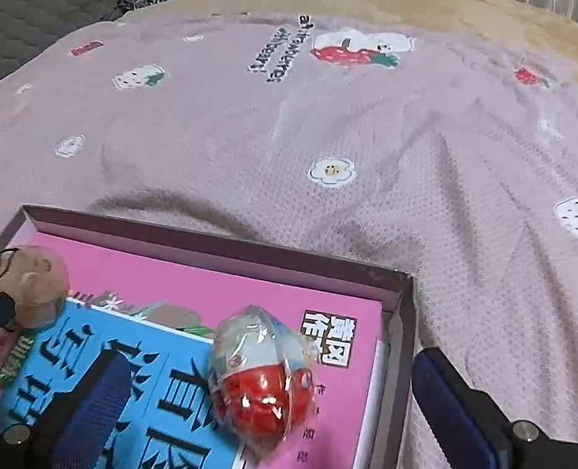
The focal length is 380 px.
- point (558, 350) camera distance (cm): 19
- point (208, 155) range from camera (cm): 31
- camera range to point (301, 273) (cm): 23
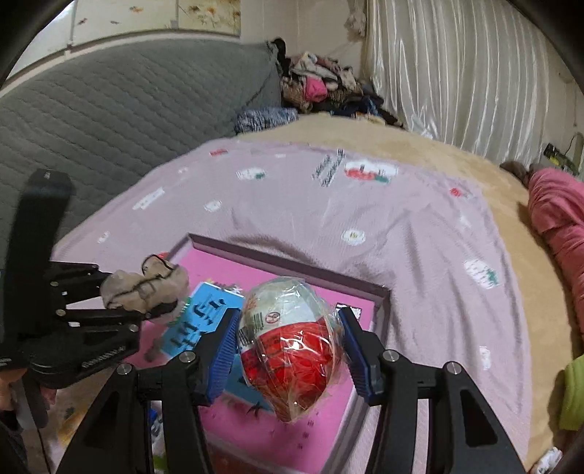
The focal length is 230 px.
- point (327, 194) camera distance (cm): 43
- point (116, 188) range from camera (cm): 55
- camera range to point (190, 89) (cm): 69
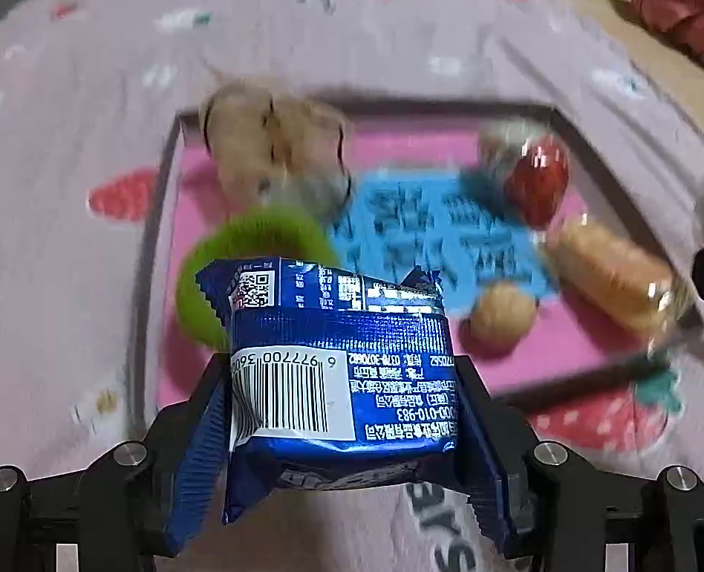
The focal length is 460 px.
- point (132, 275) camera distance (cm): 24
- point (414, 163) range from camera (cm): 32
- camera range to point (645, 385) (cm): 22
